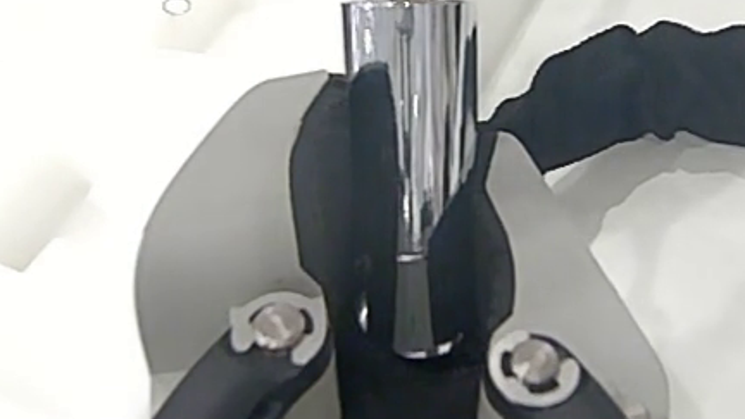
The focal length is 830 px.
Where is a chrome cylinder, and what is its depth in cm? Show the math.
Pixel: (409, 56)
Edge pixels: (411, 2), (411, 357)
Size in pixels = 357 - 2 = 355 px
Physical size ≈ 4.8 cm
Depth = focal length · physical size / size in pixels = 830 · 4.8 / 355 = 11.2 cm
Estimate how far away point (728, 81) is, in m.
0.205
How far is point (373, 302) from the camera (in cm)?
11.4
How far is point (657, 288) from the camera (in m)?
0.197
